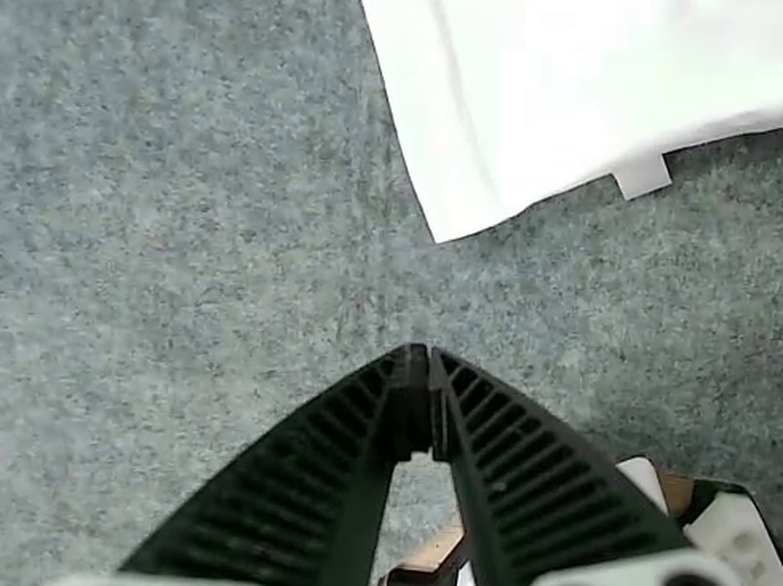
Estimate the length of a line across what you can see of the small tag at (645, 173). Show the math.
Physical span ≈ 1.4 cm
Endpoints: (618, 184), (666, 166)
Apparent span = √((666 − 618)² + (184 − 166)²) = 51 px
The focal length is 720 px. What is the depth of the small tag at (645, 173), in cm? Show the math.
Distance from the camera = focal length × physical span ÷ apparent span = 720 × 1.4 ÷ 51 = 19.8 cm
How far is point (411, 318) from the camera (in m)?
0.225
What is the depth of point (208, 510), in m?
0.088
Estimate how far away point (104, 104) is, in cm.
22.0
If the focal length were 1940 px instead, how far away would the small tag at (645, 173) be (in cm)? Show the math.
Distance from the camera = focal length × physical span ÷ apparent span = 1940 × 1.4 ÷ 51 = 53.3 cm
